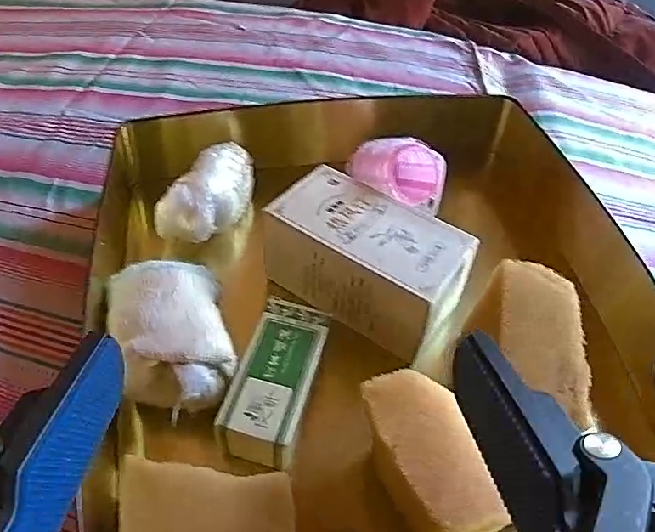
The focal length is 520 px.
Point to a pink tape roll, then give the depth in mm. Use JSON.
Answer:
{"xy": [401, 174], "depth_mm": 272}

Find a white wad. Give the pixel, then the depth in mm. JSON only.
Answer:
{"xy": [210, 187], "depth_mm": 287}

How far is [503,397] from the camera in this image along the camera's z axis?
0.095 m

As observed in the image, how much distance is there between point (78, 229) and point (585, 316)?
1.052 ft

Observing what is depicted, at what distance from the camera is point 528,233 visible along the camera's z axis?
1.101ft

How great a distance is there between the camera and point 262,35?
0.486m

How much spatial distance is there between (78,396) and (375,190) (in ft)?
0.680

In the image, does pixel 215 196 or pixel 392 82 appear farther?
pixel 392 82

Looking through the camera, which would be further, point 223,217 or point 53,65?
point 53,65

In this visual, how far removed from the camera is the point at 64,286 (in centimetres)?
27.8

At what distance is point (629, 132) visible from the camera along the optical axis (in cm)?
44.1

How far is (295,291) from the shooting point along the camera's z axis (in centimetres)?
28.1

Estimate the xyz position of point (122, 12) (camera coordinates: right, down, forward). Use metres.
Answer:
(-0.235, -0.288, 0.516)

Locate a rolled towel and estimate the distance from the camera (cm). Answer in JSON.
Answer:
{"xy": [172, 324], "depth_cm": 21.7}

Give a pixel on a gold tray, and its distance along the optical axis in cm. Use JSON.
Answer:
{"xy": [299, 110], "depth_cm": 32.7}

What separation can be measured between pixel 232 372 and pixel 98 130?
25.6 centimetres

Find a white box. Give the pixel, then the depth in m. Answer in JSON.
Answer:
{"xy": [367, 256], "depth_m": 0.240}

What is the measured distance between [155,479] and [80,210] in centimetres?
20.9

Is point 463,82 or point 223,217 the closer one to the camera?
point 223,217

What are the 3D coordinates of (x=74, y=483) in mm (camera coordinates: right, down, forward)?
(-46, 43, 84)

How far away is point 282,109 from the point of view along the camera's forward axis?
32.3cm

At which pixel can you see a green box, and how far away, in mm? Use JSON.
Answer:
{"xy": [273, 383], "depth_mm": 214}

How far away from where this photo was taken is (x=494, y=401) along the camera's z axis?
98mm
